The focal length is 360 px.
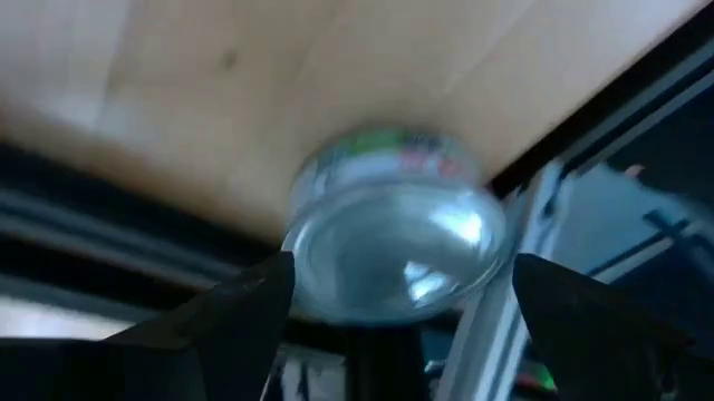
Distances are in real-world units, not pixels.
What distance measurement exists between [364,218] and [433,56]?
0.06 m

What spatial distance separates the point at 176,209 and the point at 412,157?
4.20 inches

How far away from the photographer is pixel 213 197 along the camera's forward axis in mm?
154

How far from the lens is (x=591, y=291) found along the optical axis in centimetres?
7.7

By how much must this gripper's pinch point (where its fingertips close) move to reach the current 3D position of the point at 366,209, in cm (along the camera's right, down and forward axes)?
(-0.8, -1.7, 1.3)

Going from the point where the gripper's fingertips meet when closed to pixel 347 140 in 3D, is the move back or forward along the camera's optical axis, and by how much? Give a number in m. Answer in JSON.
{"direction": "forward", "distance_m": 0.023}

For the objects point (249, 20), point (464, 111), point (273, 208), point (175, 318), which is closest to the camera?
point (175, 318)

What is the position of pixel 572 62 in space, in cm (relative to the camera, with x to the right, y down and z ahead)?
(7.1, -4.7, 11.9)

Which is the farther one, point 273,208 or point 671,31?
point 273,208

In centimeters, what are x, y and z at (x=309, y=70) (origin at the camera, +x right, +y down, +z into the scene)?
(-1.6, -4.4, 11.8)

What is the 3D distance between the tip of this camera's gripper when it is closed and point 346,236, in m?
0.03

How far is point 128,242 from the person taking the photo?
0.495ft

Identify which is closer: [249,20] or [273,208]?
[249,20]

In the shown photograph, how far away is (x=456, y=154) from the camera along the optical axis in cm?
12.6

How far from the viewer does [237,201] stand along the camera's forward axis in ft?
0.51

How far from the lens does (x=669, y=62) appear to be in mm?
117

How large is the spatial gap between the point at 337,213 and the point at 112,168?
0.09m

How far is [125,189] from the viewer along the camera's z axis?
5.85 inches

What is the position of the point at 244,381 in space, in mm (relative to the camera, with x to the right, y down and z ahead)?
(-23, 36, 73)

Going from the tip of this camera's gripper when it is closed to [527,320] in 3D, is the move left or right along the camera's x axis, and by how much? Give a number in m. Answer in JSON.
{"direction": "right", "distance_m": 0.031}

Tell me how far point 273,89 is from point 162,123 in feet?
0.14

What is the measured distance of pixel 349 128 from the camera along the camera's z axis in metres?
0.13

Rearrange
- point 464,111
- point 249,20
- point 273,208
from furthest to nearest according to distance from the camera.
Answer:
point 273,208
point 464,111
point 249,20

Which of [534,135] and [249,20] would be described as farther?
[534,135]

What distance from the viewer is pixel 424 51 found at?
11.5 cm

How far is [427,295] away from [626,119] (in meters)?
0.10

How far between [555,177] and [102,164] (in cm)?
18.0
